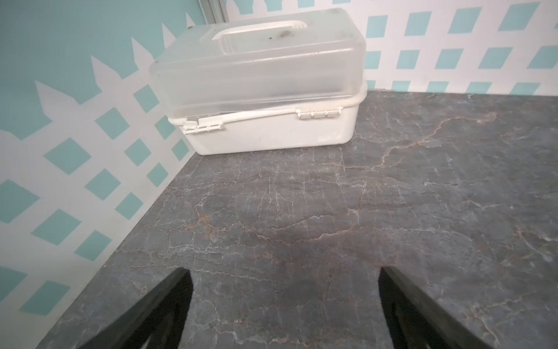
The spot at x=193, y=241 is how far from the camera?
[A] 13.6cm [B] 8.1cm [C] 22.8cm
[C]
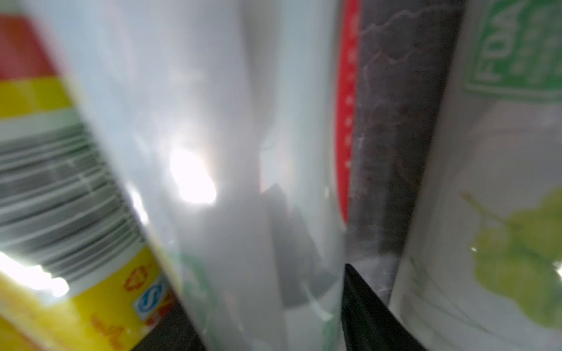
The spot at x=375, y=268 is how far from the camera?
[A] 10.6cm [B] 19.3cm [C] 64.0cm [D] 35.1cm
[A]
